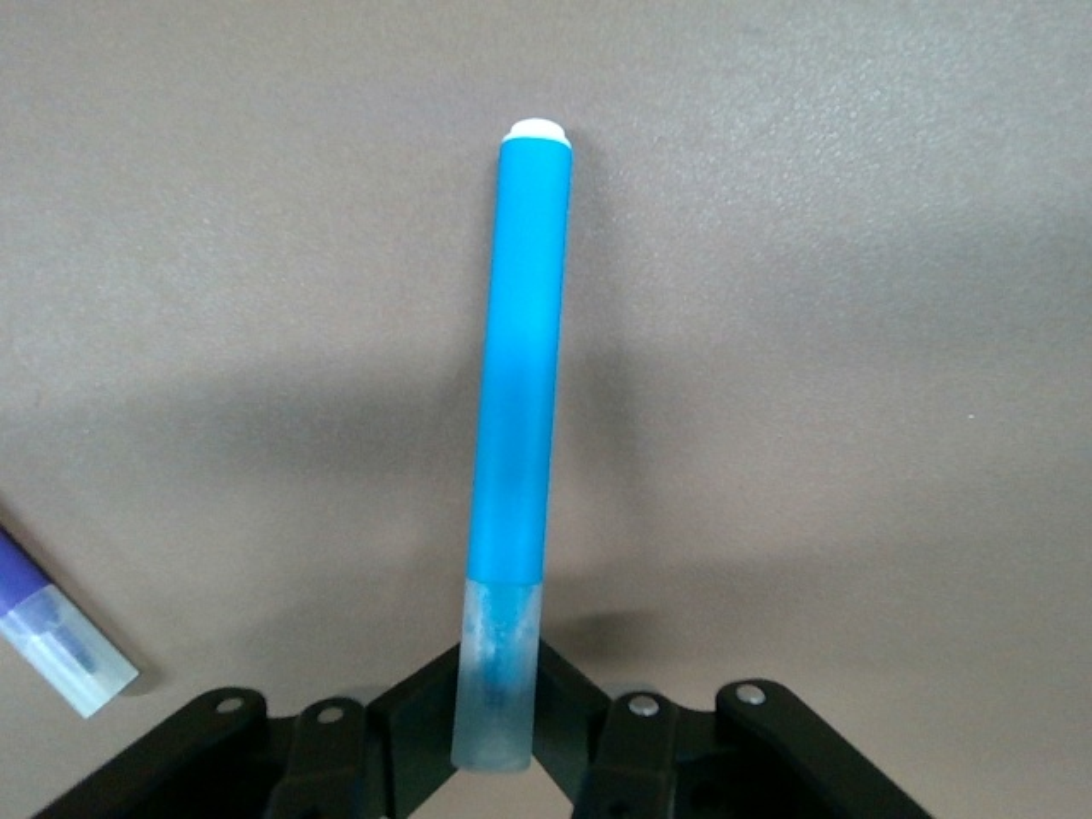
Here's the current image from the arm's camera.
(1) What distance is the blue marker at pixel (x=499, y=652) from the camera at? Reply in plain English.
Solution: Around 12.8 centimeters.
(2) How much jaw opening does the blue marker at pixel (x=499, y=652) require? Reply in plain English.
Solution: 1.5 centimeters
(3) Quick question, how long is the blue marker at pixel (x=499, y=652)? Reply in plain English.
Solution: Roughly 12.9 centimeters.
